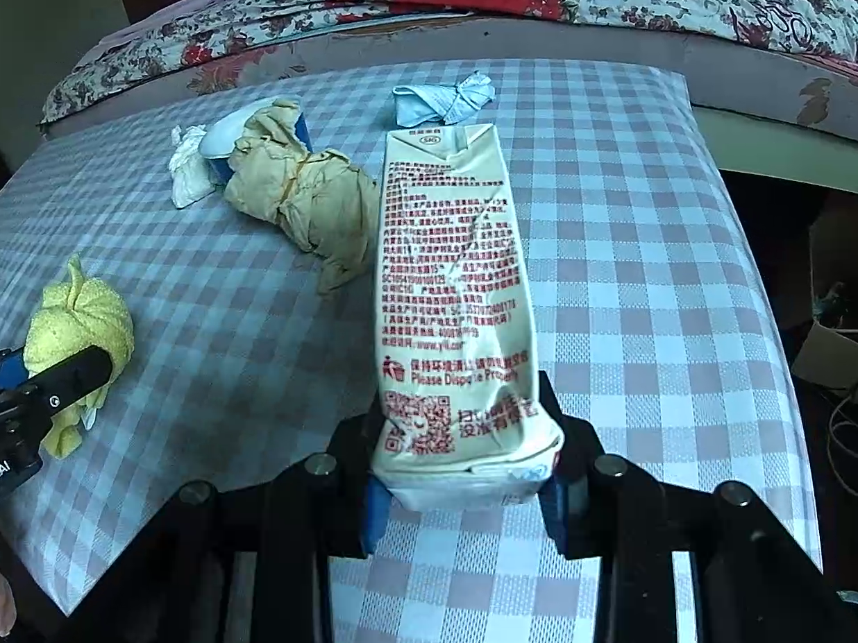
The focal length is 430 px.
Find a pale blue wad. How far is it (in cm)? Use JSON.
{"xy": [443, 100], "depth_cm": 28.7}
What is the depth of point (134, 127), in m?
0.442
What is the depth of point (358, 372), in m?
0.179
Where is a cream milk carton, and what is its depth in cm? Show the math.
Pixel: (450, 284)
Edges: (375, 317), (533, 317)
Span in the image = 533 - 375 = 158 px
True span ~ 3.3 cm
Depth = focal length * true span / span in the image = 430 * 3.3 / 158 = 9.0 cm
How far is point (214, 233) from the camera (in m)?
0.260
